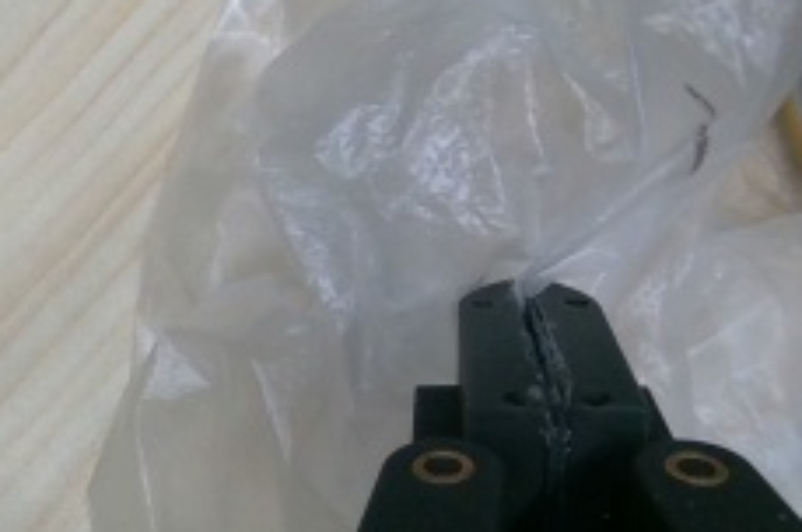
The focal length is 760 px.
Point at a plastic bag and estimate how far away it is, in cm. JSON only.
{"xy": [509, 50], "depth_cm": 12.9}
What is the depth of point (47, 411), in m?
0.134
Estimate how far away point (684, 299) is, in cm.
12.3
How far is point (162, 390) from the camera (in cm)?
13.3
